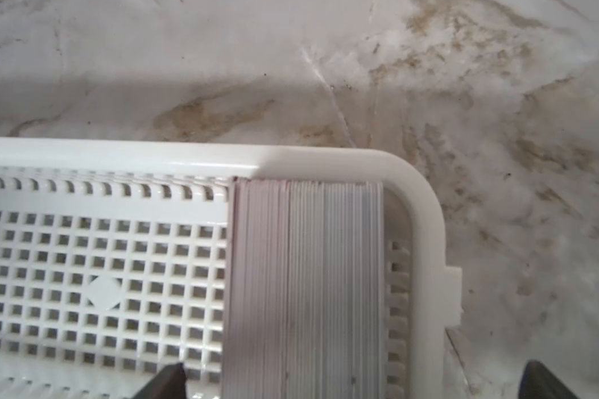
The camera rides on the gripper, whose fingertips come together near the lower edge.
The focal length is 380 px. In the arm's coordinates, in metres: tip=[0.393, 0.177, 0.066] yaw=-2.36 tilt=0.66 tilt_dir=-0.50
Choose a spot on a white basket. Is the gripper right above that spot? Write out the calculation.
White basket: at (52, 150)
Where the gripper would land: (349, 386)
Error right in the image ≈ -0.101 m
Error up in the image ≈ 0.061 m
Image right, in the arm's axes = (cos(yaw), sin(yaw)) = (cos(-2.36), sin(-2.36)) = (-0.710, -0.704)
Image up, in the arm's axes = (-sin(yaw), cos(yaw)) = (0.704, -0.710)
Move = error right × image right + error up × image up = -0.101 × (-0.710, -0.704) + 0.061 × (0.704, -0.710) = (0.115, 0.028) m
Target = tip + move = (0.393, 0.177) + (0.115, 0.028) = (0.508, 0.205) m
Length of the move = √(0.115² + 0.028²) = 0.118 m
Lined up (within 0.02 m)? 0.118 ≥ 0.02, so no
